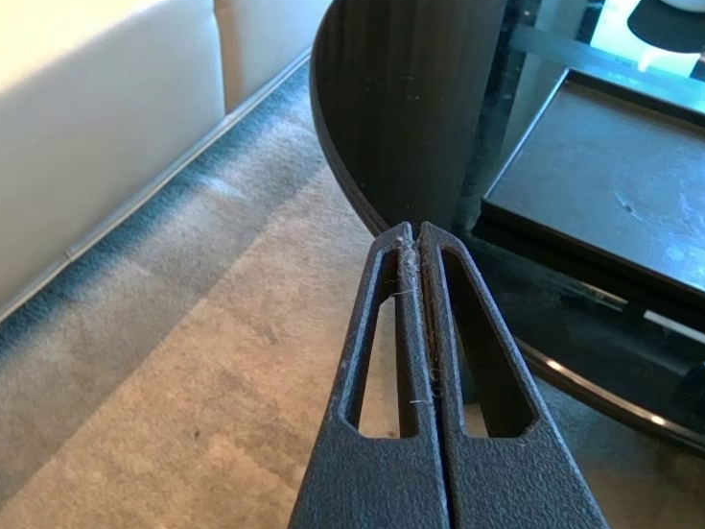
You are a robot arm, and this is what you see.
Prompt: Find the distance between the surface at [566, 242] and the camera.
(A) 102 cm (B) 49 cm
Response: (B)

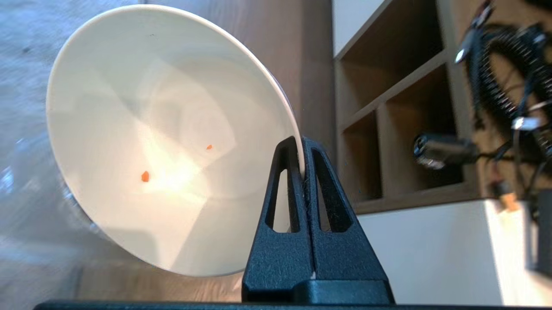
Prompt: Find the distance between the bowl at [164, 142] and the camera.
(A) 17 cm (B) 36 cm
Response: (A)

